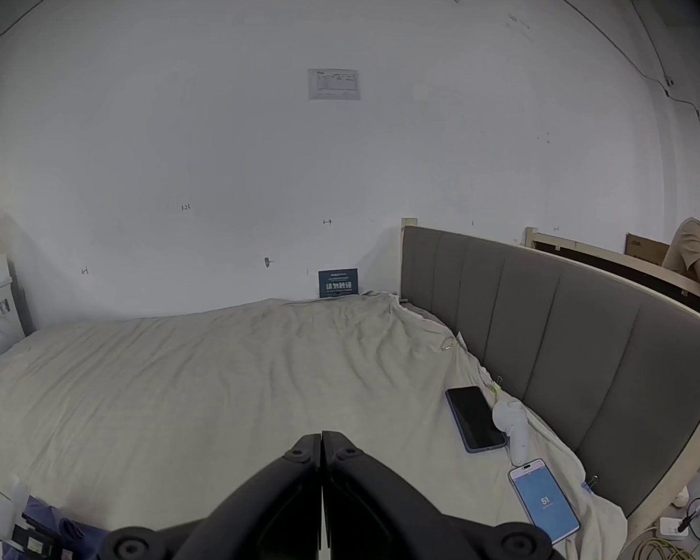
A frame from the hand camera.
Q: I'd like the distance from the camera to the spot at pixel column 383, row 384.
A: 56.7 cm
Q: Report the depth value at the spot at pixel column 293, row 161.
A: 109.1 cm
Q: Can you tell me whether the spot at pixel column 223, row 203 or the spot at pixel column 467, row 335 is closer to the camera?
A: the spot at pixel column 467, row 335
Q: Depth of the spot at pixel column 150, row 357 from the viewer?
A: 66.4 cm
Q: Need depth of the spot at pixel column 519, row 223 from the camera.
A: 138.8 cm
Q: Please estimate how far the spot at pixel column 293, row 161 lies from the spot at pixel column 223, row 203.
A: 34.8 cm
